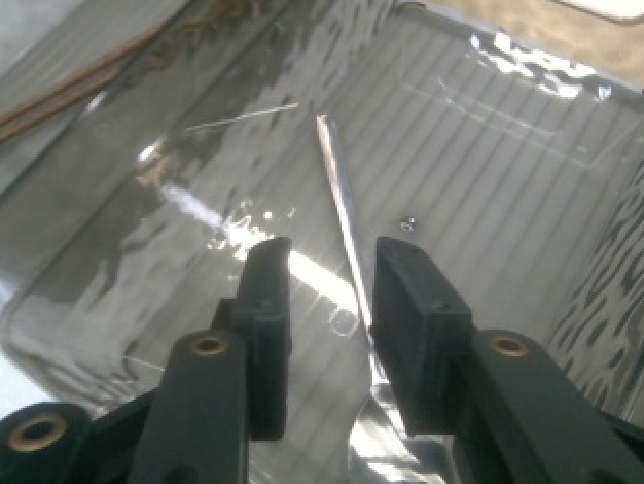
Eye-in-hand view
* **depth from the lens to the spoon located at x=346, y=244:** 0.211 m.
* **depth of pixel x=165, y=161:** 0.159 m.
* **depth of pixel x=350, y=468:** 0.166 m.
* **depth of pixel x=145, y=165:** 0.151 m.
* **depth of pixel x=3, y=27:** 0.253 m.
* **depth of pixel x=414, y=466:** 0.164 m.
